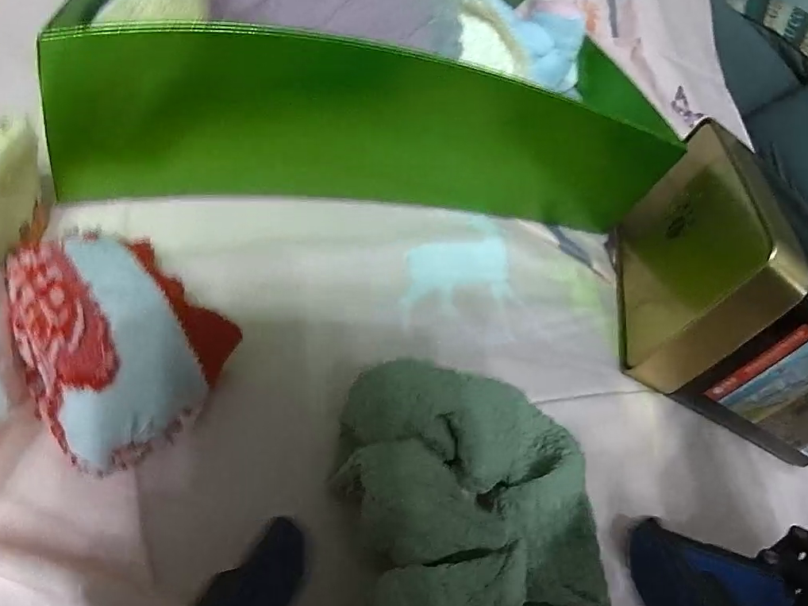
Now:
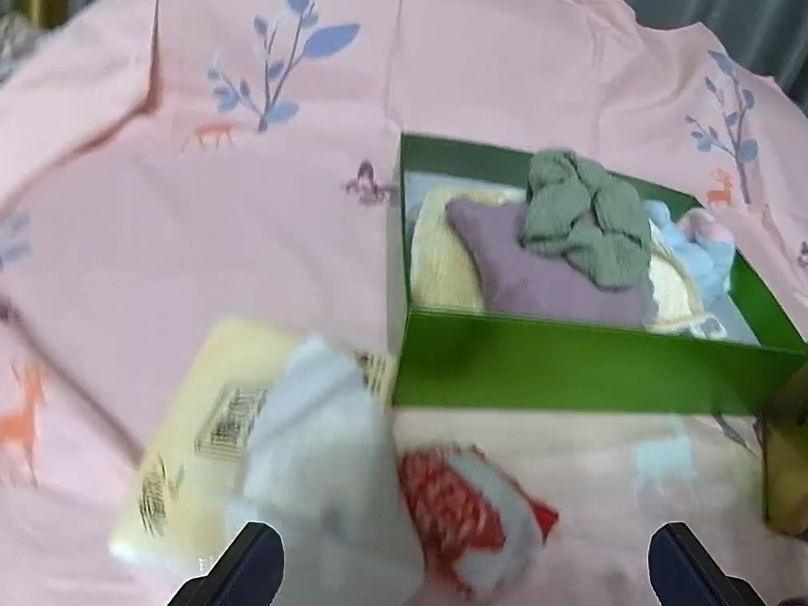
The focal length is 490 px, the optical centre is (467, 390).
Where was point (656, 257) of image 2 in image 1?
[471, 14]
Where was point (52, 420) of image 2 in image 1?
out of view
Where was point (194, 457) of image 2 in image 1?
out of view
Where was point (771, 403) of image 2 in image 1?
[629, 216]
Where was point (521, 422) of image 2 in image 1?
[234, 211]
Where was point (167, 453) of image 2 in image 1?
out of view
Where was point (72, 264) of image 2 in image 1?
out of view
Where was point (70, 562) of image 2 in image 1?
out of view
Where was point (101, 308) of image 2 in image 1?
out of view
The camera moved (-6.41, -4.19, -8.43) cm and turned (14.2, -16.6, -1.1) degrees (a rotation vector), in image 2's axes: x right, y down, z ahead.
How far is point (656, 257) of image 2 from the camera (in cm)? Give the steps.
In image 1: (471, 14)
Lens distortion: too large to triangulate
Estimated depth ≈ 30.5 cm
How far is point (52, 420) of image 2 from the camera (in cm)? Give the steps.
In image 1: out of view, so can't triangulate
Estimated depth ≈ 17.7 cm
